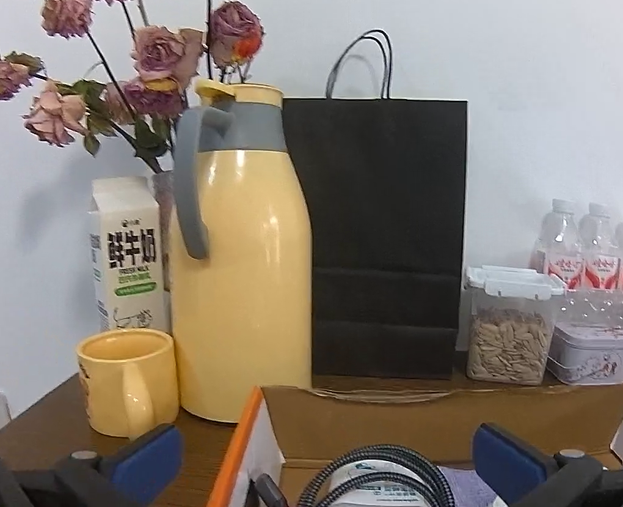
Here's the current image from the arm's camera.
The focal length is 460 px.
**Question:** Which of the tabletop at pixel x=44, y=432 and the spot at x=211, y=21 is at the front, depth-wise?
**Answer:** The tabletop at pixel x=44, y=432.

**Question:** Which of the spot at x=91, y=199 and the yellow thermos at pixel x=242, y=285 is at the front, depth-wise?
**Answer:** The yellow thermos at pixel x=242, y=285.

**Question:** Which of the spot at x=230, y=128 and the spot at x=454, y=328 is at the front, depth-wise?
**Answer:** The spot at x=230, y=128.

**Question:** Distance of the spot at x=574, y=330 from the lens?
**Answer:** 50.6 centimetres.

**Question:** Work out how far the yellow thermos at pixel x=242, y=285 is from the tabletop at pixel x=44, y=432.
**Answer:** 24.5 centimetres.

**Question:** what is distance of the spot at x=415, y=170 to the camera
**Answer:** 50.4 centimetres.

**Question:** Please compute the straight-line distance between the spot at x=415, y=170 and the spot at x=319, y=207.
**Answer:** 11.8 centimetres.

